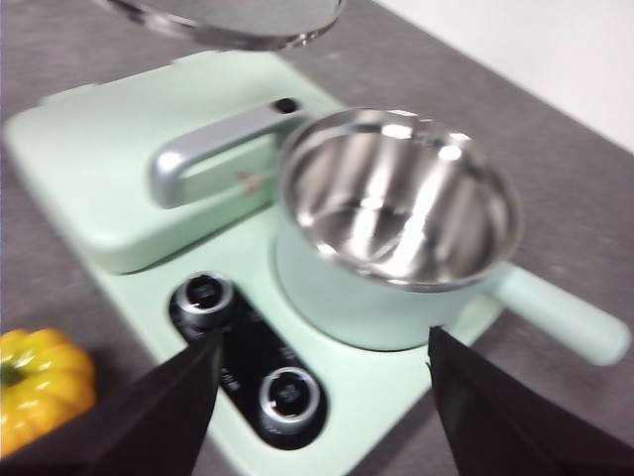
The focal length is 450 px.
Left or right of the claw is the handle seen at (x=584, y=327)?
right

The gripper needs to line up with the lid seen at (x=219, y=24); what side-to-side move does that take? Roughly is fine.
64 mm to the left

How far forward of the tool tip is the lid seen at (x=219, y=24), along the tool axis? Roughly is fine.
192 mm

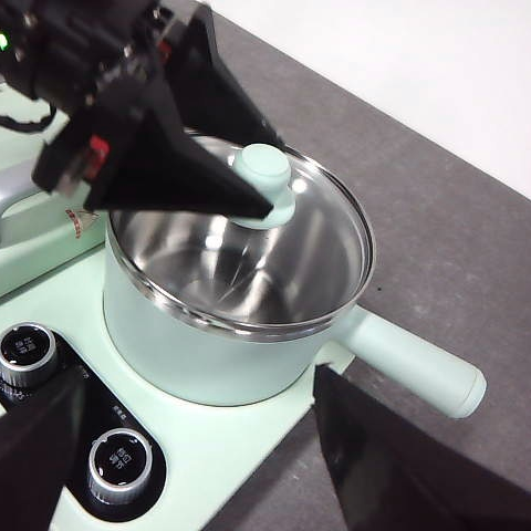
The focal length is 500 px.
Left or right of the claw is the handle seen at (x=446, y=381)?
right

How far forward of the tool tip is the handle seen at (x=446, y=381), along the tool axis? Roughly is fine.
130 mm

